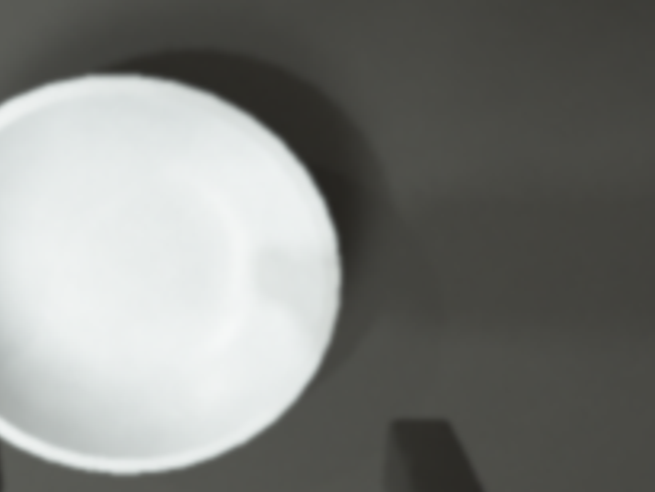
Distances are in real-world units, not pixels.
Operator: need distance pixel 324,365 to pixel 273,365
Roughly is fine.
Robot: I get 1 inch.
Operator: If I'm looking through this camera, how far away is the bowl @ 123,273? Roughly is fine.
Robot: Estimated at 8 inches.
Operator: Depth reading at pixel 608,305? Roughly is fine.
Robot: That's 9 inches.
